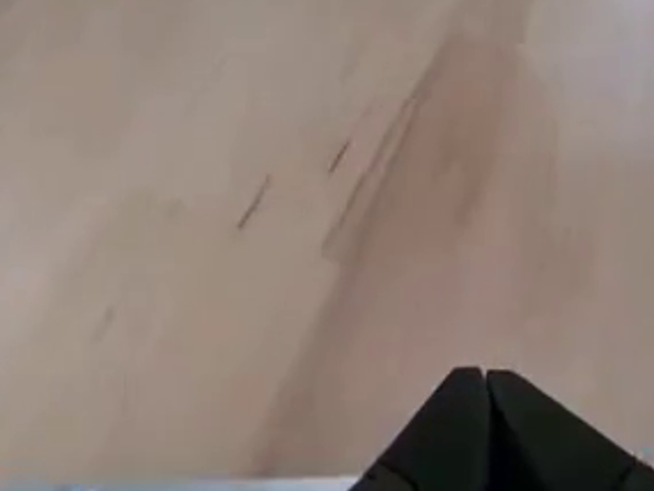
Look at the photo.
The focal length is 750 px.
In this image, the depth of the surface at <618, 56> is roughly 18.4 centimetres.
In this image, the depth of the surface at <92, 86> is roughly 16.4 centimetres.
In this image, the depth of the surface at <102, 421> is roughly 12.2 centimetres.
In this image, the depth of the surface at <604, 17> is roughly 19.3 centimetres.
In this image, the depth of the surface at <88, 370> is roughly 12.7 centimetres.
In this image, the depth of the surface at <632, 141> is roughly 16.6 centimetres.
